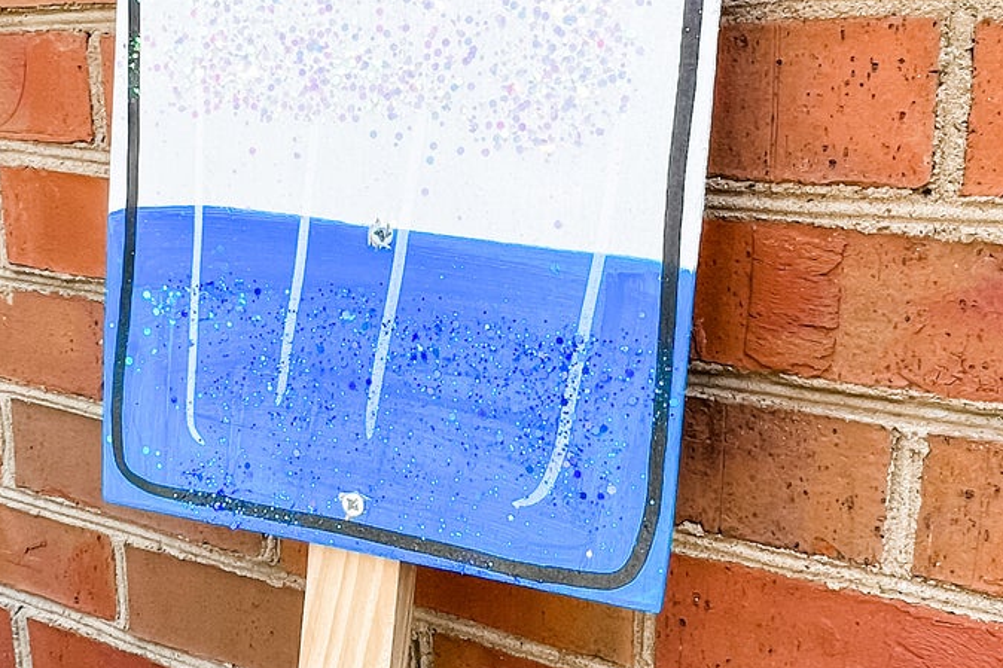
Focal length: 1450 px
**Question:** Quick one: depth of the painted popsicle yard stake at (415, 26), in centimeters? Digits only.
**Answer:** 46.2

